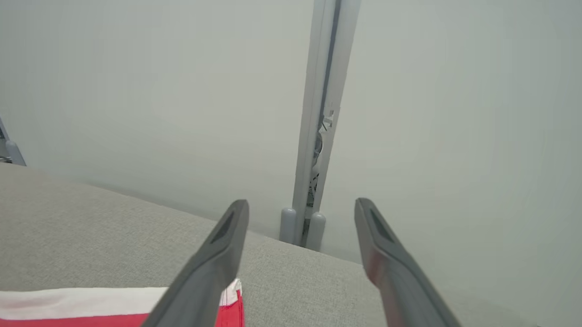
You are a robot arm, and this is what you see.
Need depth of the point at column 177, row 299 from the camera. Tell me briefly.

Depth: 6 cm.

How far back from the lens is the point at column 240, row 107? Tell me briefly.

About 49 cm from the camera.

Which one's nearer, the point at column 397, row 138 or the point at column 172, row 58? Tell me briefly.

Looks like the point at column 397, row 138.

